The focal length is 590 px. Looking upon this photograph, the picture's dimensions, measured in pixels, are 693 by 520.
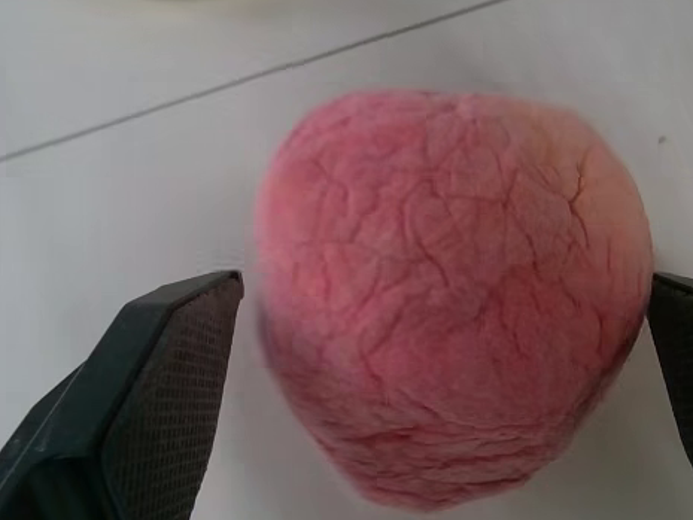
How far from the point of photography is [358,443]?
0.081m

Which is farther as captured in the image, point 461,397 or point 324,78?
point 324,78

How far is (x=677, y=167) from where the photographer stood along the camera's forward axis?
0.129m

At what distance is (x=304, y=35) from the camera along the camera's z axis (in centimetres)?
16.7

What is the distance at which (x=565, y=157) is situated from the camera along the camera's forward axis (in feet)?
0.250

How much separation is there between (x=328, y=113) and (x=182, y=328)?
1.40 inches

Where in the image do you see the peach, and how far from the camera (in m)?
(455, 295), 0.071 m

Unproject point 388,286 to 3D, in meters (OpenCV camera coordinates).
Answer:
(0.005, 0.003, 0.072)

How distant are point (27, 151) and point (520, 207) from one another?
142mm

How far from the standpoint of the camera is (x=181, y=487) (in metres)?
0.075

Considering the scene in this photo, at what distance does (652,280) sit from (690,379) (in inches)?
0.66

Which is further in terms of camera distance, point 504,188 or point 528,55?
point 528,55

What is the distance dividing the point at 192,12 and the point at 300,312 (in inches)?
5.31

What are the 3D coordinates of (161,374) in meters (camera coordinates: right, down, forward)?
(-0.022, 0.014, 0.071)

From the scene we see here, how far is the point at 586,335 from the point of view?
2.92 inches

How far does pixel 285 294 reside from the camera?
0.079 meters

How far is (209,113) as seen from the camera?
16.0 centimetres

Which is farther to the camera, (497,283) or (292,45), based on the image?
(292,45)
